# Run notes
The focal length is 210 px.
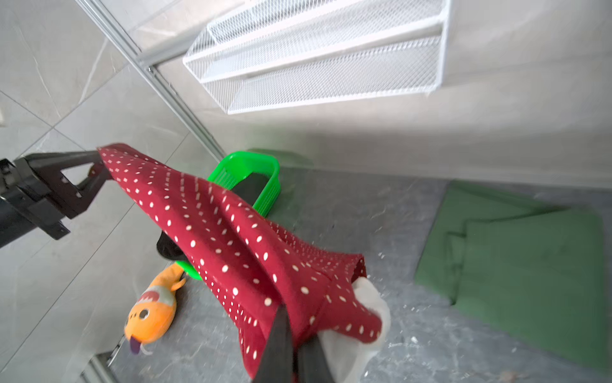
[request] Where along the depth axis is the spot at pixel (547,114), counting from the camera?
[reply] 0.362m.
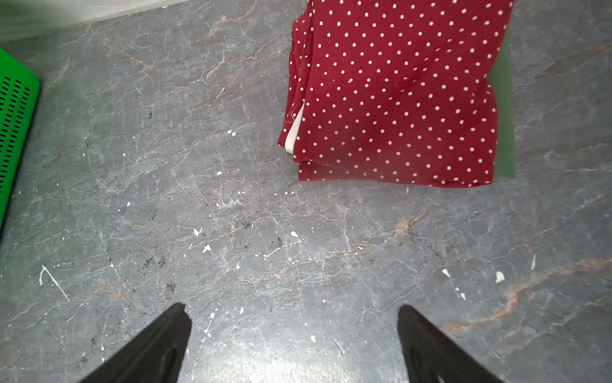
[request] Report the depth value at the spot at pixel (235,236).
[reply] 0.261m.
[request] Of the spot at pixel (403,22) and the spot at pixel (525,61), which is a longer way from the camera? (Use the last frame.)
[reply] The spot at pixel (525,61).
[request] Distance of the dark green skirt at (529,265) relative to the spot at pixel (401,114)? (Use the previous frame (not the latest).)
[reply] 0.340m.
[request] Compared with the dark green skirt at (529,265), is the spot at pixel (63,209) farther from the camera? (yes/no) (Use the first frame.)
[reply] No.
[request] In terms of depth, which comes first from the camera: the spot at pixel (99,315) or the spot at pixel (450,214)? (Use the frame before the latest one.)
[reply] The spot at pixel (450,214).
